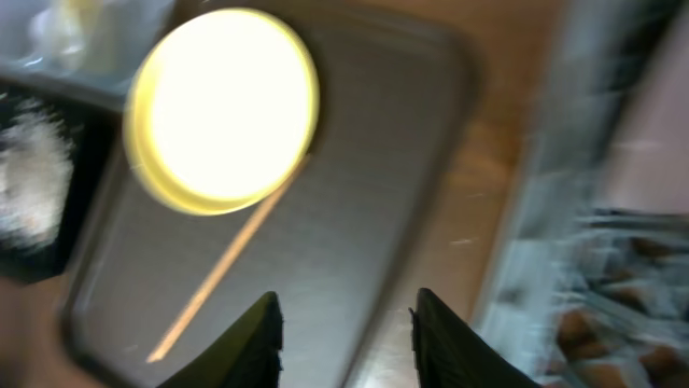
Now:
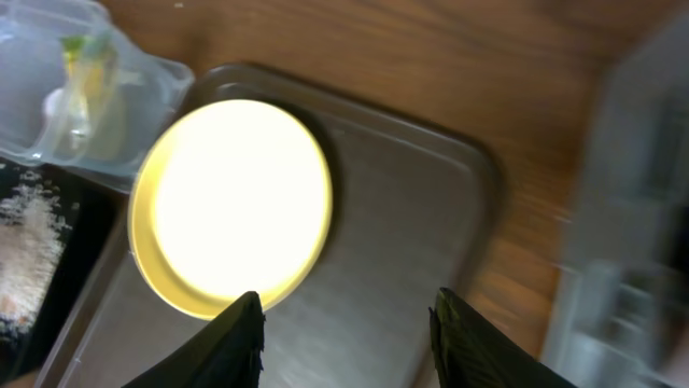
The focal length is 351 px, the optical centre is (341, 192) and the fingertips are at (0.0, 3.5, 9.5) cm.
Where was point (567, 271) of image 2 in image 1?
[532, 138]
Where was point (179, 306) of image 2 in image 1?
[181, 210]
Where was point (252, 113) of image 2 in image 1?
[240, 22]
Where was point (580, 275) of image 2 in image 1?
[544, 136]
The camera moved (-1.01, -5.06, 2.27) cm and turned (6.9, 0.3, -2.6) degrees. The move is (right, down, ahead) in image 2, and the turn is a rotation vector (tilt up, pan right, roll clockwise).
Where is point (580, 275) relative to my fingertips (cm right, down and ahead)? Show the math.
Match in image 1: (544, 136)
Lens distortion: small
Corrected for the turn = (544, 136) rotated by (-6.9, -0.3, 2.6) degrees = (541, 188)
Parallax in y = 188 - 275 = -87 px
Pixels from centre = 188 - 192 = -4 px
Depth = (focal length * move down - pixels from centre * move ahead) / parallax = (351 * (-5.06) - (-4) * 2.27) / (-87) = (-1776.06 - (-9.08)) / (-87) = -1766.98 / (-87) = 20.3 cm
Right of the camera: about 14.1 cm
Down from the camera: about 4.9 cm
Offset = (right, down, depth) - fingertips = (14.1, 4.9, 20.3) - (0.0, 3.5, 9.5) = (14.1, 1.4, 10.8) cm
Is that point where the fingertips would close? no
